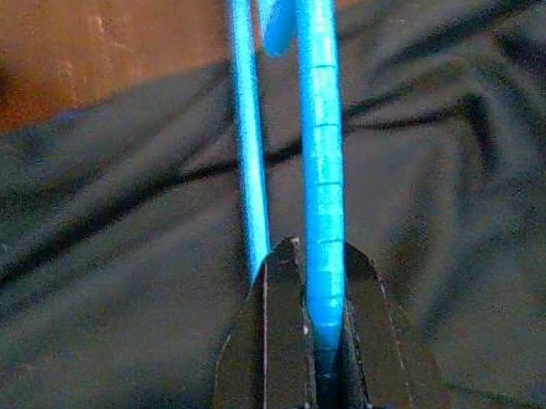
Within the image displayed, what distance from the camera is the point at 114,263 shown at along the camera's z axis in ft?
0.503

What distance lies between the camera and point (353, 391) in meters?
0.072

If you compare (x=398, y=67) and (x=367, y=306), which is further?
(x=398, y=67)

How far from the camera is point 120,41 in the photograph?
7.01 inches

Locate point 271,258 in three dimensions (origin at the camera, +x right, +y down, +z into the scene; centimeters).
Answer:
(0.0, 1.0, 9.1)

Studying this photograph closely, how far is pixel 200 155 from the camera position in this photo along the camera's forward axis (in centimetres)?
16.5

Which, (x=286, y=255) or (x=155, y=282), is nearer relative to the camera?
(x=286, y=255)

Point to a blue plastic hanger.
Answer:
[319,145]

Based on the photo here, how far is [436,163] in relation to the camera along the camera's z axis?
0.569ft

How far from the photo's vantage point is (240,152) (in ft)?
0.544

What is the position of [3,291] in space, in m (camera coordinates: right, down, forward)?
(-0.079, 0.025, 0.146)

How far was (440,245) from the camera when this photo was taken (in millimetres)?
164

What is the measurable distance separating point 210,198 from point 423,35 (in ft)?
0.309

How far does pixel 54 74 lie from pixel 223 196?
75 mm

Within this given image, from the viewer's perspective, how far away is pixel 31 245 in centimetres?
14.7

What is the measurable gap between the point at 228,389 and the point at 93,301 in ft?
0.304

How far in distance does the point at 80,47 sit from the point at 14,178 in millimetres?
56
